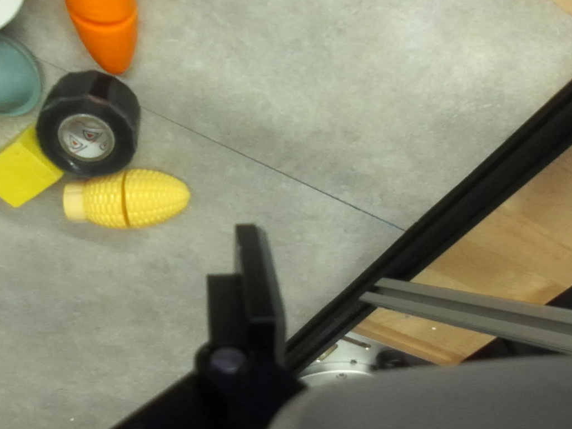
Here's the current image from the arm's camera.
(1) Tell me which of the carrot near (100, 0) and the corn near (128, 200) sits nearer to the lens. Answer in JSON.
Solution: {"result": "carrot"}
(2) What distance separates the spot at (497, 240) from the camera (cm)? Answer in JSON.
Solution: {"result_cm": 43.4}
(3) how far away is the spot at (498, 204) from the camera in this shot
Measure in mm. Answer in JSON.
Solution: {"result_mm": 390}
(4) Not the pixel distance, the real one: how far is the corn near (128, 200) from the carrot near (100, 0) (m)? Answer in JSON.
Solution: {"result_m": 0.121}
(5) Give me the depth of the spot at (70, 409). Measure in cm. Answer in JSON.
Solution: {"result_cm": 56.6}
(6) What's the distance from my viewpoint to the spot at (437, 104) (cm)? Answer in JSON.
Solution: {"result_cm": 36.3}
